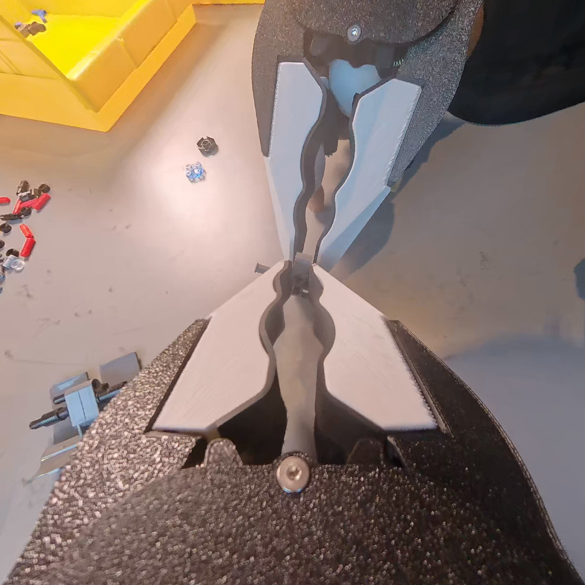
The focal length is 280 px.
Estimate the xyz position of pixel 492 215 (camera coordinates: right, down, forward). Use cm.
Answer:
(13.2, -5.1, 18.1)

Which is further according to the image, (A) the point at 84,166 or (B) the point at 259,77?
(A) the point at 84,166

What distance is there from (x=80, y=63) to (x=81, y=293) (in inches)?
7.32

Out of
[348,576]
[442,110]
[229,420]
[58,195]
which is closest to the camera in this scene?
[348,576]

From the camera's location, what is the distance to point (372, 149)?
13.0 centimetres

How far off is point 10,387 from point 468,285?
29.3 centimetres

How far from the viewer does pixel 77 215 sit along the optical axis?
24.2cm

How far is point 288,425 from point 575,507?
0.132 m

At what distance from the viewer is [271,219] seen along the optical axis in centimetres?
20.9

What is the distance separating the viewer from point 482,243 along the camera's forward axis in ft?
0.572

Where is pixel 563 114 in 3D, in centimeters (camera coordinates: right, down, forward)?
(20.2, -13.2, 20.3)

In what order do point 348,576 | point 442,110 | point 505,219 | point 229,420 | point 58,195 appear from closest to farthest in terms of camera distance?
1. point 348,576
2. point 229,420
3. point 442,110
4. point 505,219
5. point 58,195

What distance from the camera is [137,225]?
227 millimetres

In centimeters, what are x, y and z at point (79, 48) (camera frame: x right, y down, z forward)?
(-25.3, -29.2, 35.2)

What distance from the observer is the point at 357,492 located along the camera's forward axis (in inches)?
1.93

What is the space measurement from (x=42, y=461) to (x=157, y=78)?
0.350 m

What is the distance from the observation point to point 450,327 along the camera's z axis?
6.21 inches

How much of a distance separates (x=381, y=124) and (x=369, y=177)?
0.073 ft

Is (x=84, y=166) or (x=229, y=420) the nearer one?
(x=229, y=420)

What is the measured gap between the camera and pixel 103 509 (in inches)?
2.03

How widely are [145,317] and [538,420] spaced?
0.231 m

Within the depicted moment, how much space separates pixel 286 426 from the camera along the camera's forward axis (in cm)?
15.1

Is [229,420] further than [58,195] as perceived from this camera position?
No
